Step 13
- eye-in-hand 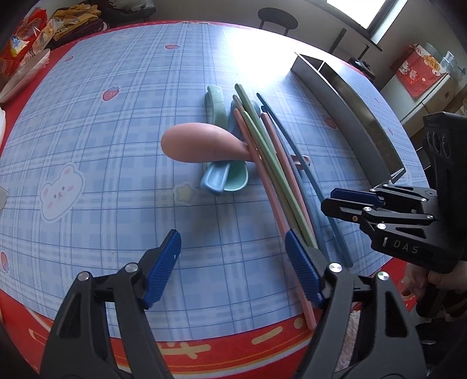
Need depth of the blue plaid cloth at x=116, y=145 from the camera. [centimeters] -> About 15.0 centimeters.
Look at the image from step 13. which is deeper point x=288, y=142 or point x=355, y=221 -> Point x=288, y=142.
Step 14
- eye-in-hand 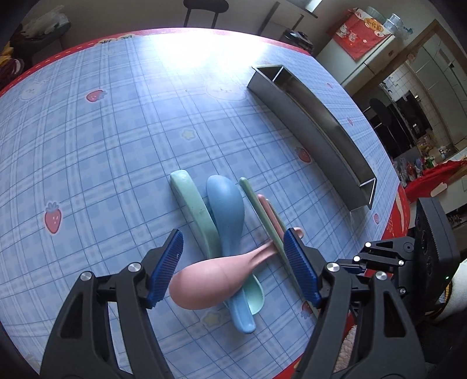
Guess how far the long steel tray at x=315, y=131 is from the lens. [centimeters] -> About 22.7 centimeters.
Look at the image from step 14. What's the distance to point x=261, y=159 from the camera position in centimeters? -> About 21.8 centimeters.
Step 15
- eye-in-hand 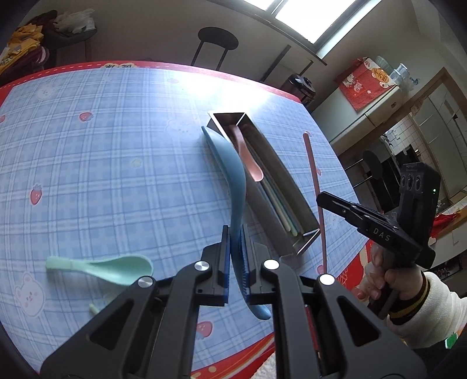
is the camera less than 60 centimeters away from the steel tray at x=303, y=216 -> Yes.
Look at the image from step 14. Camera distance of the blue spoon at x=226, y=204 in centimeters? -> About 15.2 centimeters.
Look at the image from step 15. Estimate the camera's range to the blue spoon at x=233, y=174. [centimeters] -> About 10.6 centimeters.
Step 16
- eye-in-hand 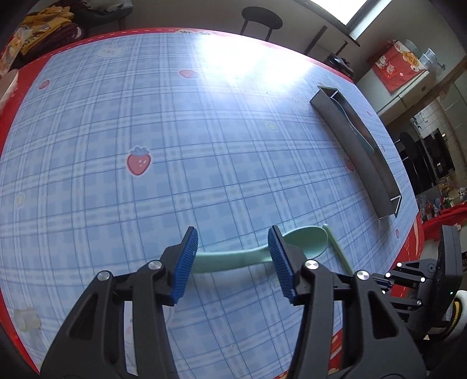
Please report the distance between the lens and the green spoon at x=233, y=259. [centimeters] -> About 13.5 centimeters.
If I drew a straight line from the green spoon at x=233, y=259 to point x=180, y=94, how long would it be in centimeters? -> About 20.2 centimeters.
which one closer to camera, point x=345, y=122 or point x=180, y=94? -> Point x=180, y=94.
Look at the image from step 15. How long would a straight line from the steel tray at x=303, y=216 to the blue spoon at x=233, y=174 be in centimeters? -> About 26.1 centimeters.
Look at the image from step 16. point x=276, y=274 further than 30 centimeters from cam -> No.
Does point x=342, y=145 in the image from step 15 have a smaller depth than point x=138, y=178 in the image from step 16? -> No.
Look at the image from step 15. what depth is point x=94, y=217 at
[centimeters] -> About 17.5 centimeters.
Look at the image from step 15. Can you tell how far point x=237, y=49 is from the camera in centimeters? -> About 103.3 centimeters.
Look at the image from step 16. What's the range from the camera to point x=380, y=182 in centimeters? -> About 23.7 centimeters.
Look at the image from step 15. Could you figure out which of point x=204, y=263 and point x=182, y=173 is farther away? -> Point x=182, y=173.
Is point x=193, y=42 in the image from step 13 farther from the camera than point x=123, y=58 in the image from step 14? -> Yes.
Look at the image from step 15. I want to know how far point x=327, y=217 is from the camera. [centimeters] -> About 39.8 centimeters.
